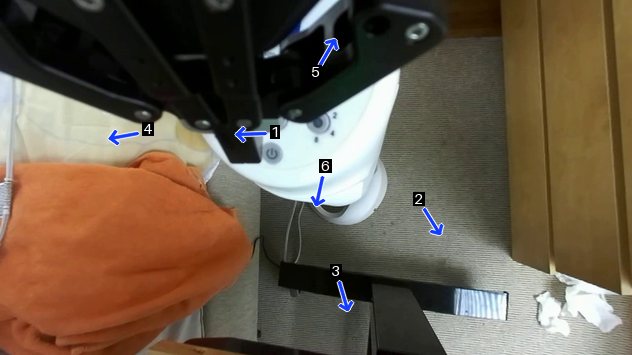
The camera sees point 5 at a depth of 4.1 inches.
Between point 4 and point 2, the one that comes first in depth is point 4.
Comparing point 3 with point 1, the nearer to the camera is point 1.
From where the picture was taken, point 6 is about 43.2 inches away.
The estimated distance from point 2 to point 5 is 43.1 inches.
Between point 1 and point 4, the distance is 17.9 inches.
